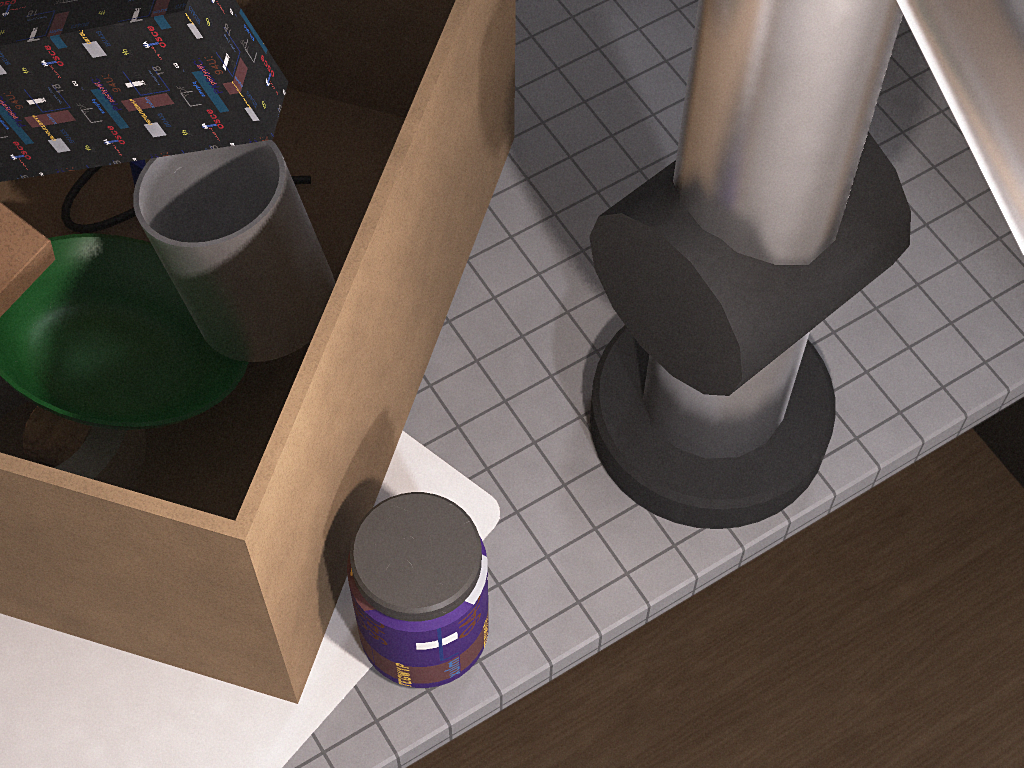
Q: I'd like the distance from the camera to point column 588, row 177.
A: The depth of point column 588, row 177 is 110.8 cm.
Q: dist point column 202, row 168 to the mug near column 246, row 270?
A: The distance from point column 202, row 168 to the mug near column 246, row 270 is 7.9 cm.
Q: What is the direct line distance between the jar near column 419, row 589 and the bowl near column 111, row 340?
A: The real-world distance between the jar near column 419, row 589 and the bowl near column 111, row 340 is approximately 26.1 cm.
